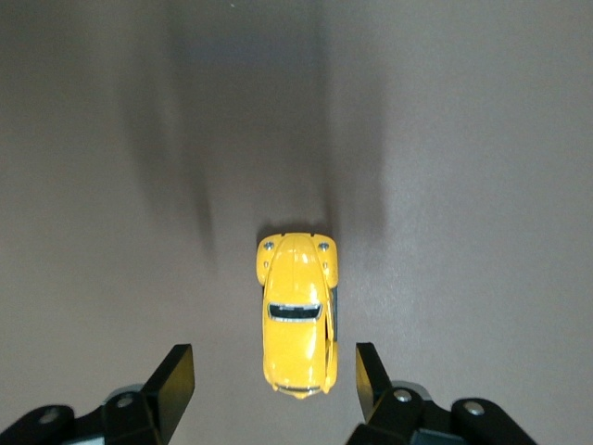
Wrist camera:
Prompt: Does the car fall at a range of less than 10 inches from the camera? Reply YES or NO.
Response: YES

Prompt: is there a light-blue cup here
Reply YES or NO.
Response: NO

